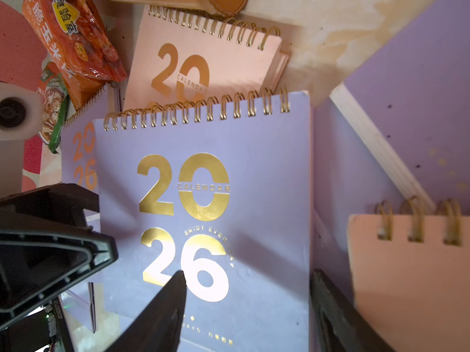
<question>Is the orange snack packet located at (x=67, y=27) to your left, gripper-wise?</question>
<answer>Yes</answer>
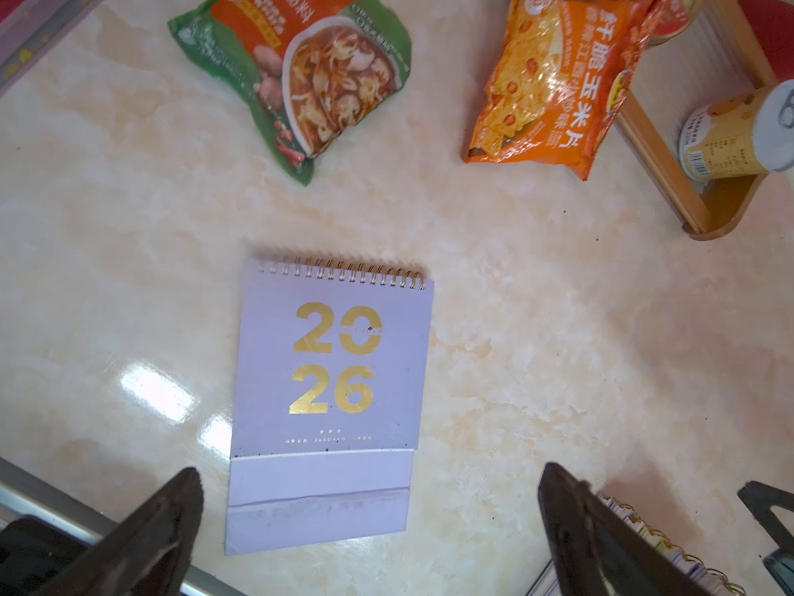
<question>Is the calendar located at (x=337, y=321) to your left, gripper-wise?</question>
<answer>Yes</answer>
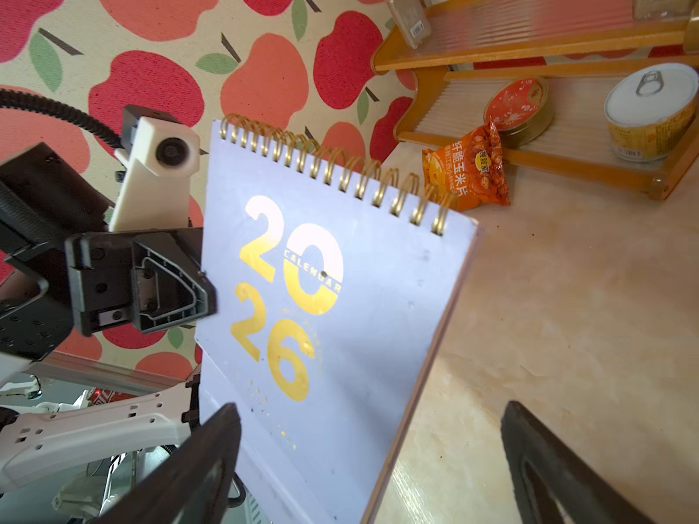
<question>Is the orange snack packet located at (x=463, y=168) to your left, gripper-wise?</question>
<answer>No</answer>
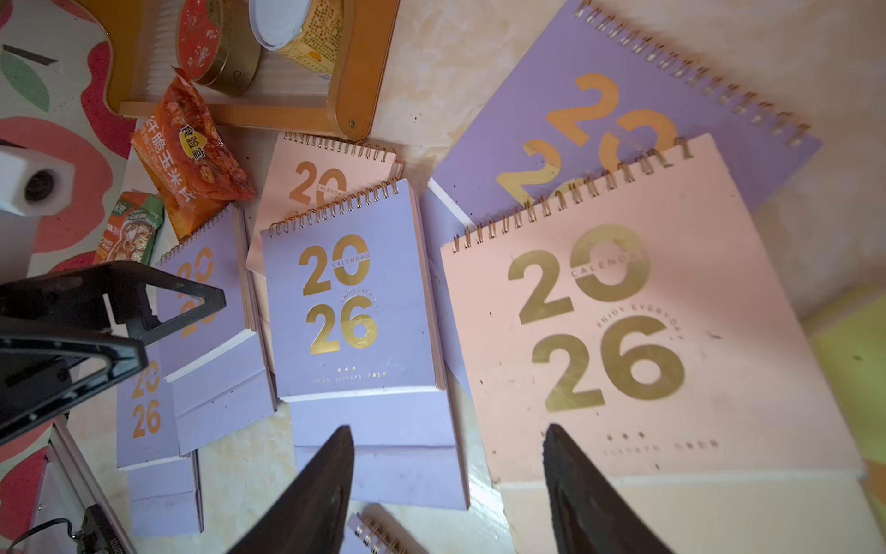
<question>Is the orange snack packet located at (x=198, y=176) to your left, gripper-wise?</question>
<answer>Yes</answer>
